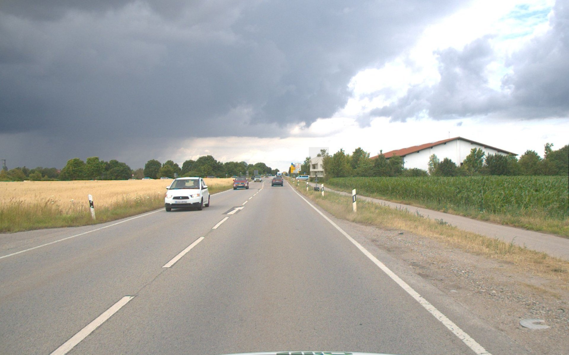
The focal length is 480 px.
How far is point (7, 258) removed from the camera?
31.5ft

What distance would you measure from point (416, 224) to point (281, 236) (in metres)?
4.00

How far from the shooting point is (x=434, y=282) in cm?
714

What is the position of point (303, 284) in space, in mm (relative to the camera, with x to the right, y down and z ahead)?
(202, 1485, 6801)

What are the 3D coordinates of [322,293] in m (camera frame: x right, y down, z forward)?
(0.44, 1.50, 6.34)

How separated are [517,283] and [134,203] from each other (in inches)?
843

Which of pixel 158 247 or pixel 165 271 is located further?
pixel 158 247

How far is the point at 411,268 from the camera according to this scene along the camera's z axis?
317 inches

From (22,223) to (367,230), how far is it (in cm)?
1142

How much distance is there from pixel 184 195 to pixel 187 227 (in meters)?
7.98

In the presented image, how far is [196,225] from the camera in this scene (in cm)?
1519

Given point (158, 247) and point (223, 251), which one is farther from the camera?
point (158, 247)

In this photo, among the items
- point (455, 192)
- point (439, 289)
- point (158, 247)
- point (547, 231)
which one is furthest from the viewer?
point (455, 192)

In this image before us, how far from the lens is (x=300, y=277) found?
7232mm

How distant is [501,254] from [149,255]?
22.3 ft

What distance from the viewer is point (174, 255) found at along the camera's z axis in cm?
921

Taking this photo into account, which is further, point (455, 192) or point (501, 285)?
point (455, 192)

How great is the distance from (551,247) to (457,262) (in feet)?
13.7

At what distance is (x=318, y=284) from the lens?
691cm

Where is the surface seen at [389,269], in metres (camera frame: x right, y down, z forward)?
(1.68, 1.51, 7.99)

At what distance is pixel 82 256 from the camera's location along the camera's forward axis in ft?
30.5

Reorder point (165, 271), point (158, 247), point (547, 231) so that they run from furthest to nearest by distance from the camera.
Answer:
point (547, 231), point (158, 247), point (165, 271)

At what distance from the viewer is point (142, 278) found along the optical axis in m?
7.09
